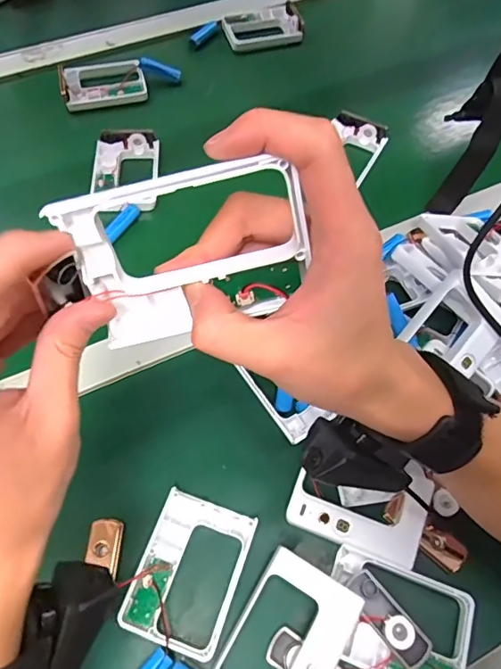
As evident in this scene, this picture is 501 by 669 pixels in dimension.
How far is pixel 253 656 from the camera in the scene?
0.334 m

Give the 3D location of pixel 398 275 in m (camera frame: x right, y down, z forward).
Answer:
(0.135, -0.054, 0.462)

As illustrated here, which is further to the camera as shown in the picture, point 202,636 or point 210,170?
point 202,636

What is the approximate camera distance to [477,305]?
1.294 ft

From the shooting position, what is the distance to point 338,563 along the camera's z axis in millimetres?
358

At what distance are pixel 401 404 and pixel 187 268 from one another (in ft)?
0.376

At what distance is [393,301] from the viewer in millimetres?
416

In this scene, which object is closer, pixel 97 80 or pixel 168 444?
pixel 168 444

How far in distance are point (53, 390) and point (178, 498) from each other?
20.0cm

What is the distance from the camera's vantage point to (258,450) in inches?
15.46

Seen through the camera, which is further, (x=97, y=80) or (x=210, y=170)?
(x=97, y=80)

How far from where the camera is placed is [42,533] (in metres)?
0.208

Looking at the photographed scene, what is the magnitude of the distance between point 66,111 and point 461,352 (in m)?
0.509

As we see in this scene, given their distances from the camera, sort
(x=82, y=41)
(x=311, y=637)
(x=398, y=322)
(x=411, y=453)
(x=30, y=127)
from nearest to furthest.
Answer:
(x=411, y=453)
(x=311, y=637)
(x=398, y=322)
(x=30, y=127)
(x=82, y=41)

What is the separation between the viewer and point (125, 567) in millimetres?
358

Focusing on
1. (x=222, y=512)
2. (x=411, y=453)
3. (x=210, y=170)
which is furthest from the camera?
(x=222, y=512)

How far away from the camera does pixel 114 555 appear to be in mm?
357

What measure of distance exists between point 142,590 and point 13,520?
181 mm

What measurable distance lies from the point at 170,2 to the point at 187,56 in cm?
16.0

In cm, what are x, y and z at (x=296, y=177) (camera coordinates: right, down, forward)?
(1.6, -5.6, 18.1)

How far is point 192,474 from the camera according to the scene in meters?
0.394

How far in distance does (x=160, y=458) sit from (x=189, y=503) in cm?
4.6

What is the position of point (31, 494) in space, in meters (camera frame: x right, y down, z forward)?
(-0.084, 0.061, 0.194)
